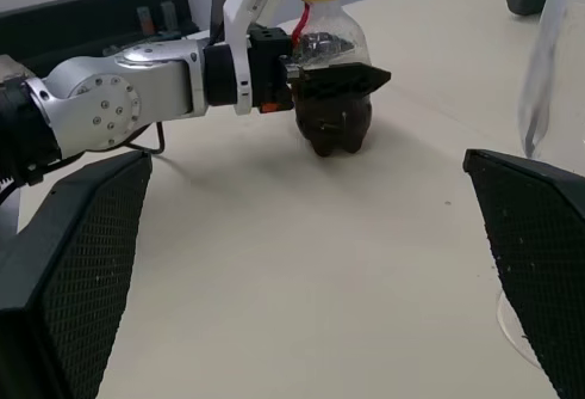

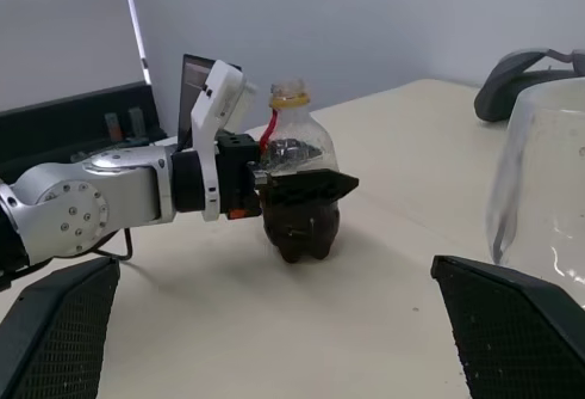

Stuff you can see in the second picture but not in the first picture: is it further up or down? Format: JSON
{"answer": "up"}
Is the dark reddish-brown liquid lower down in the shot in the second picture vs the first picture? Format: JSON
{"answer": "yes"}
